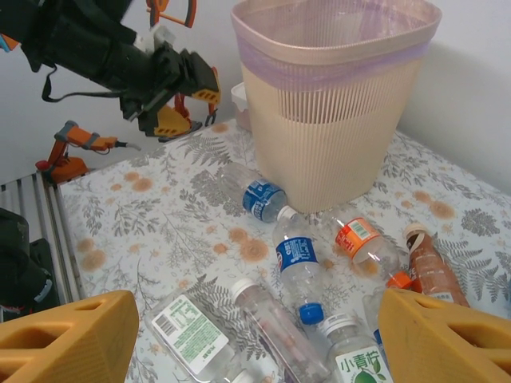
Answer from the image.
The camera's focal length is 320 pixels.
Relative to the gripper's fingertips, which is farther away, the white bar-code label at pixel (188, 327) or the brown bottle?
brown bottle
If the white bar-code label at pixel (188, 327) were picked up and set down at the orange label at pixel (358, 238), which way would it have moved across the image: left or right?
right
in the photo, does the white bar-code label at pixel (188, 327) have to go down or up to get to the orange label at pixel (358, 238)?
up
i'm wondering: would 20 centimetres forward leave the fingertips short of the orange label at pixel (358, 238)? Yes or no?
yes
